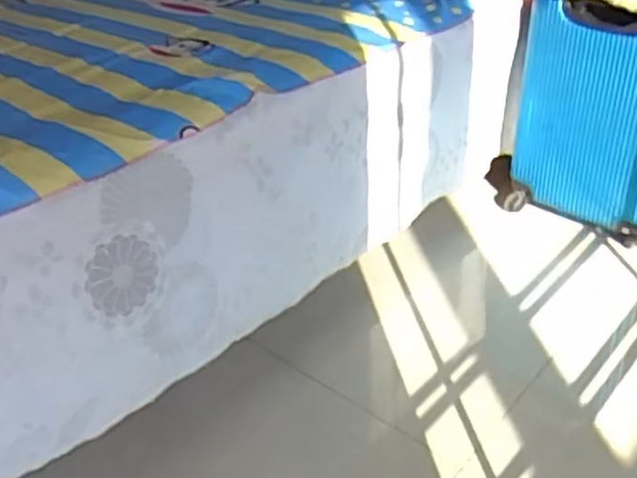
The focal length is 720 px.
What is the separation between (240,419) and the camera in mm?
1211

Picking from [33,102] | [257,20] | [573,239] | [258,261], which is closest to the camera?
[33,102]

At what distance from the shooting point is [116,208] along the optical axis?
93.4 centimetres

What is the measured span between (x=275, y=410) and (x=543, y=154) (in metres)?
0.828

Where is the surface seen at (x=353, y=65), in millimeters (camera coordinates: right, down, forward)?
(61, -299, 1210)

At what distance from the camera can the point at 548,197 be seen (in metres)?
1.625

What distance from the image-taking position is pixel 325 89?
1.136 metres

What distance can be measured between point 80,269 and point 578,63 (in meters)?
1.040

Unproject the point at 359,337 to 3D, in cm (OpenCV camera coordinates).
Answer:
(8.5, 19.9, 147.1)

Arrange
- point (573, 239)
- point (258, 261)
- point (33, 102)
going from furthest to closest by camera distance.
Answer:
point (573, 239)
point (258, 261)
point (33, 102)

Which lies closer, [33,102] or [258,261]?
[33,102]

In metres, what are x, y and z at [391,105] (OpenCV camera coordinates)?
(0.135, -0.248, 1.307)

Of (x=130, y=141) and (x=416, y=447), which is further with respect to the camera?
(x=416, y=447)

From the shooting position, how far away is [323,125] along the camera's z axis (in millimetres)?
1158

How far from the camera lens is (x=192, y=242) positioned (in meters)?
1.052

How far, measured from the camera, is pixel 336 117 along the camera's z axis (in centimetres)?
117.0

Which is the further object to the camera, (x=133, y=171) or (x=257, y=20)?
(x=257, y=20)

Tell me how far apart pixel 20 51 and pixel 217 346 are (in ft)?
2.120

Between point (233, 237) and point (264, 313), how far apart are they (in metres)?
0.155

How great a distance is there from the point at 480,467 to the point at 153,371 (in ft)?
1.669

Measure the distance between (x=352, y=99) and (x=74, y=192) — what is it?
492mm

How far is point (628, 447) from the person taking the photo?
115.4cm

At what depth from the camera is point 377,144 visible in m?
1.332
